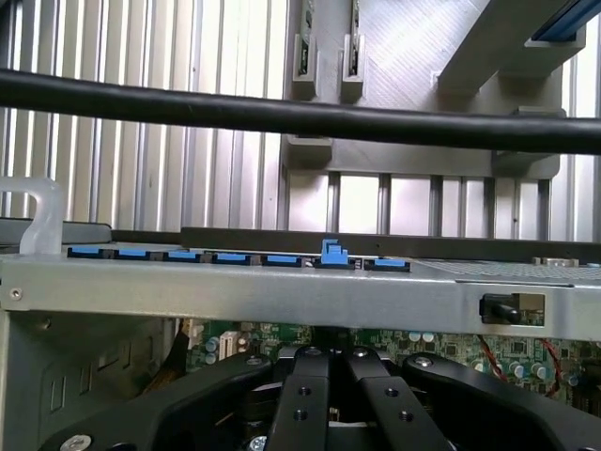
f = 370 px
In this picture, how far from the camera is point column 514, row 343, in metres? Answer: 0.257
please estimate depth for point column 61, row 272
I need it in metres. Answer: 0.126
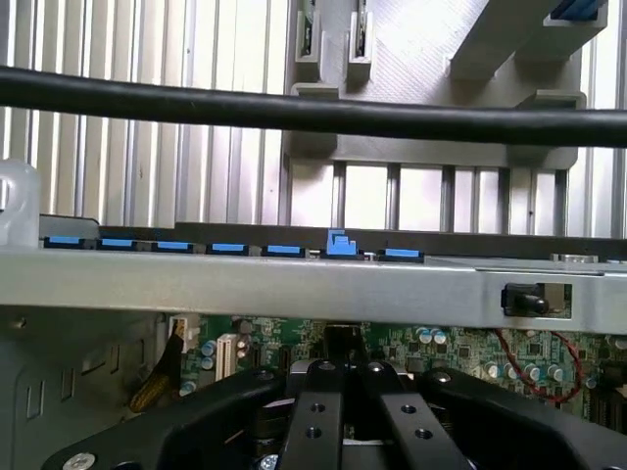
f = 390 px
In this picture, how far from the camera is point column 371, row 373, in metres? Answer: 0.113
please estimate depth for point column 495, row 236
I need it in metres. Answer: 0.262
